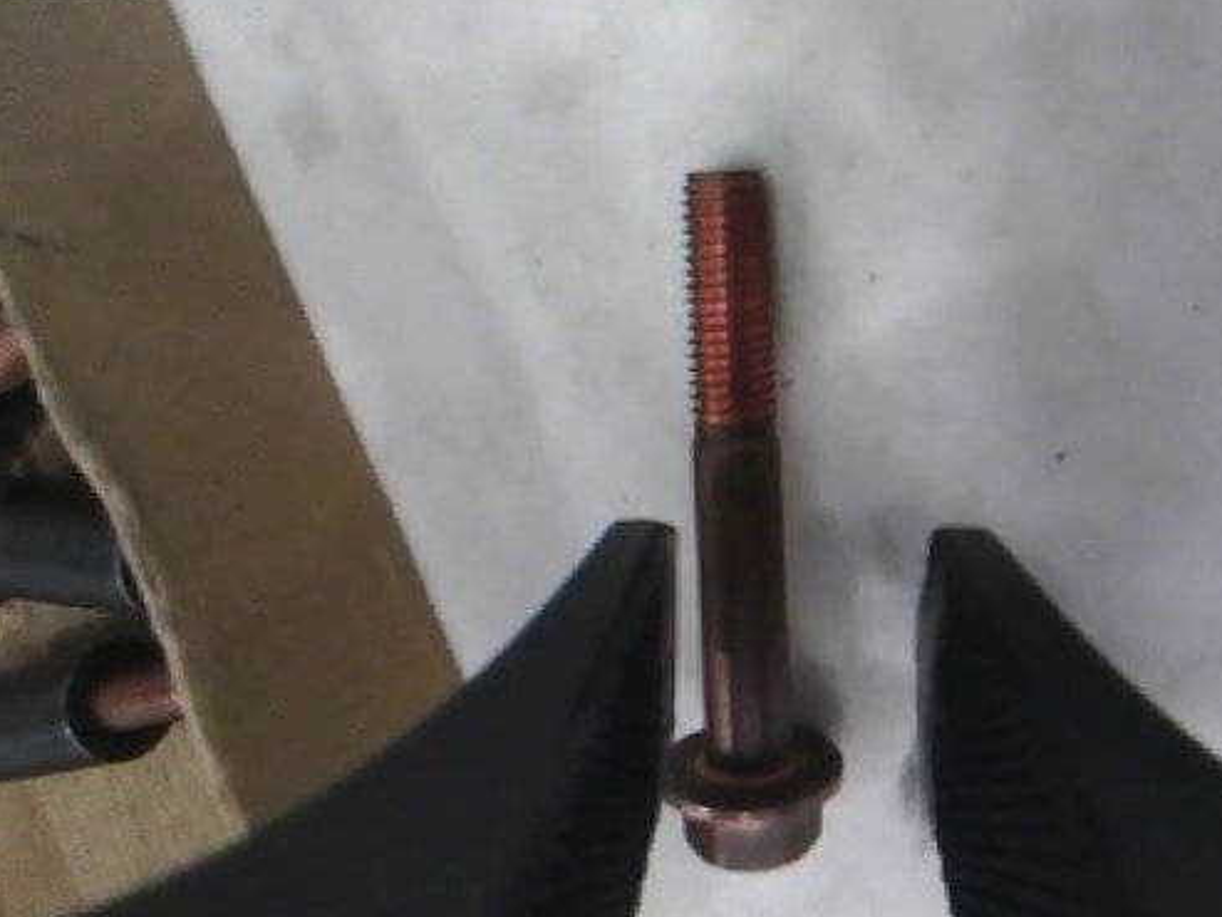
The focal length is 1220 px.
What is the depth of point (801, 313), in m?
0.132
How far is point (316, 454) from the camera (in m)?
0.157
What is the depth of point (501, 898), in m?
0.061
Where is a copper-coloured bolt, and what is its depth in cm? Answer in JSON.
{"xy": [734, 491], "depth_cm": 12.9}
